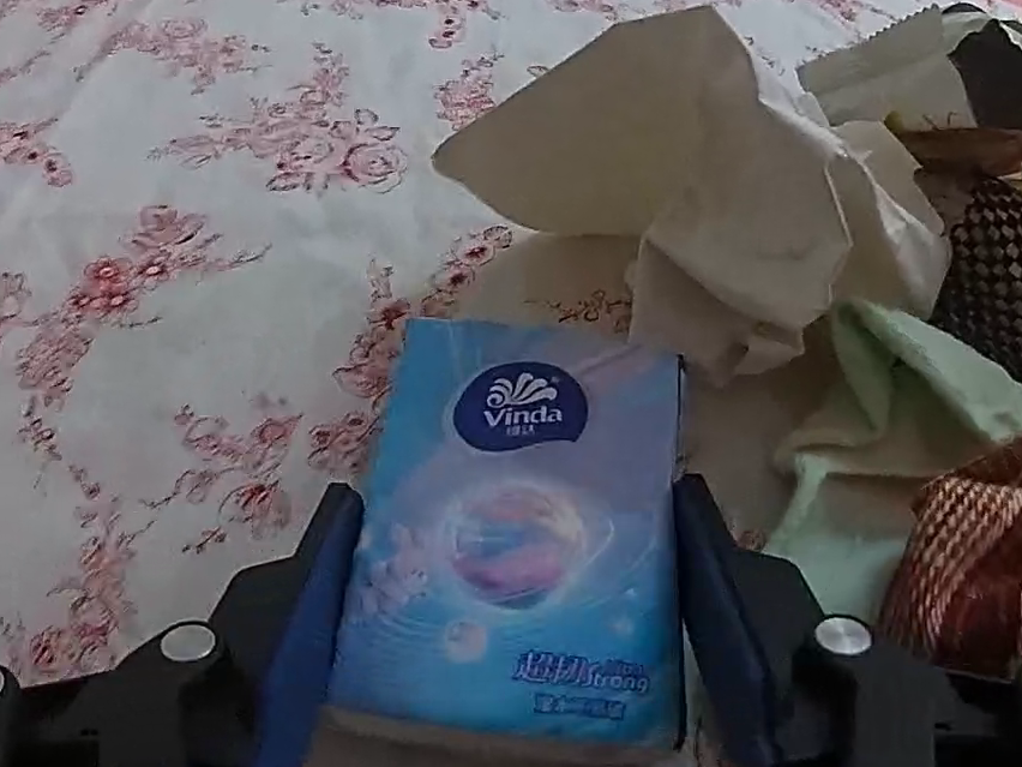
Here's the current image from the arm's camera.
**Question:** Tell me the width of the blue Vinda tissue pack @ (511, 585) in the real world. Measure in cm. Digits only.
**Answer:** 4.7

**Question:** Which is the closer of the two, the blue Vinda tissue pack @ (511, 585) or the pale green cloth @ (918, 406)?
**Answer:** blue Vinda tissue pack

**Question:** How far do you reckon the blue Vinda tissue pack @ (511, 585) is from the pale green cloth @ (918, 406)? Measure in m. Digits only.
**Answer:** 0.093

